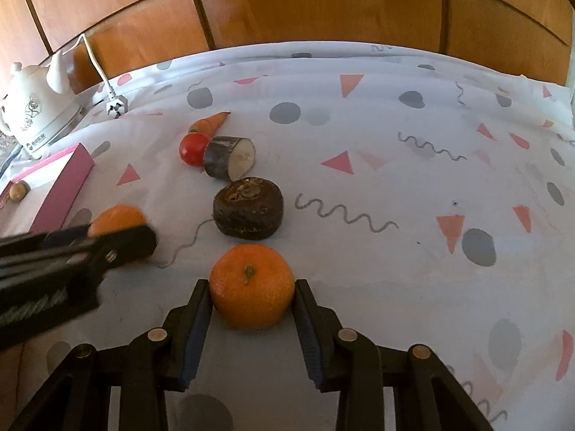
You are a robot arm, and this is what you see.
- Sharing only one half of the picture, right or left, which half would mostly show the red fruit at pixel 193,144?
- left
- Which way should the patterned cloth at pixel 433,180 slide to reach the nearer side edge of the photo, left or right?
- right
